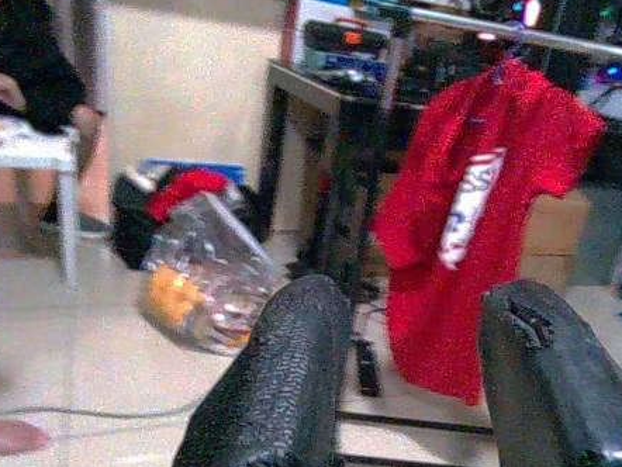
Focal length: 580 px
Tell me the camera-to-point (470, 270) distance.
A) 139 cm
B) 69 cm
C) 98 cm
C) 98 cm
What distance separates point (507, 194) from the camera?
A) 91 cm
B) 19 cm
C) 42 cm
A) 91 cm
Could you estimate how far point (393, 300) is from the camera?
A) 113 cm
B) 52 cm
A) 113 cm
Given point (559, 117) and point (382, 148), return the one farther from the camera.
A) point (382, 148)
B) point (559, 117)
A) point (382, 148)
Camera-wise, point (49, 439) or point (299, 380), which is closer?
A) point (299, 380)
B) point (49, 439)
A) point (299, 380)
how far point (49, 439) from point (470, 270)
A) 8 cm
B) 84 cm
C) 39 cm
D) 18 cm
B) 84 cm
